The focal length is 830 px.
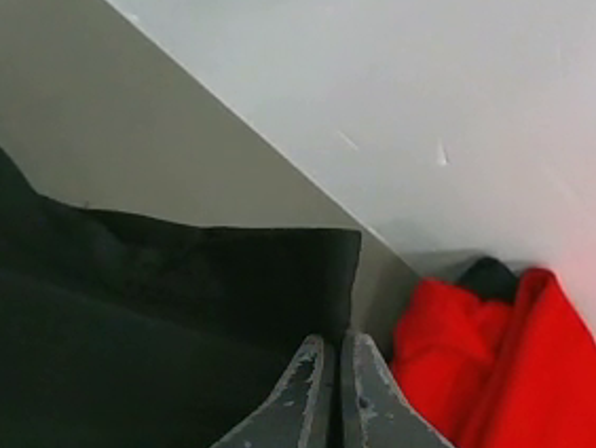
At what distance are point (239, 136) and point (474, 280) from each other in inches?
4.64

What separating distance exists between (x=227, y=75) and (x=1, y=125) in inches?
3.43

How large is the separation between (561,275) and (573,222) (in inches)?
1.60

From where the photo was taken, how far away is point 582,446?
342 millimetres

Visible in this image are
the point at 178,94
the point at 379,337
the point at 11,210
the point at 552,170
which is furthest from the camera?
the point at 379,337

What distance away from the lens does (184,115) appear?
326 millimetres

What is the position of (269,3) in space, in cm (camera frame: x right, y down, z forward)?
(-0.9, -7.5, 28.5)

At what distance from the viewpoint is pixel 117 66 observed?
0.311 meters

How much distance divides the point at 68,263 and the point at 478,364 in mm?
164

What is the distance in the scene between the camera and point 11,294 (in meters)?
0.258

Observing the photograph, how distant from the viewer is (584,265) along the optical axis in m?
0.341

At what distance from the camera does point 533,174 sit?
305mm

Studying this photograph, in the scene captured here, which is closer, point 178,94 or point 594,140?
point 594,140

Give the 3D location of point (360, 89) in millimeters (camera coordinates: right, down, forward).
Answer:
(23, -49, 304)

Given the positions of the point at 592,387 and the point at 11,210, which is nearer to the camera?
the point at 11,210

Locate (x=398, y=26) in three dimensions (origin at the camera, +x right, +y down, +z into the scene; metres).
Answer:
(0.033, -0.064, 0.270)

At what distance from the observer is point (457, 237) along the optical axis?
1.184 feet

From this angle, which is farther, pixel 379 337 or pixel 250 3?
pixel 379 337

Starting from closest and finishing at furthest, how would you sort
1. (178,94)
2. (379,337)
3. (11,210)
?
(11,210) → (178,94) → (379,337)

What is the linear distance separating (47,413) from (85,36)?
0.440 feet

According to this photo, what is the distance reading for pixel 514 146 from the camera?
29.7cm

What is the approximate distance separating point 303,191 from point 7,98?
0.421 ft

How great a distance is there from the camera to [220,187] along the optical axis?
0.332 m
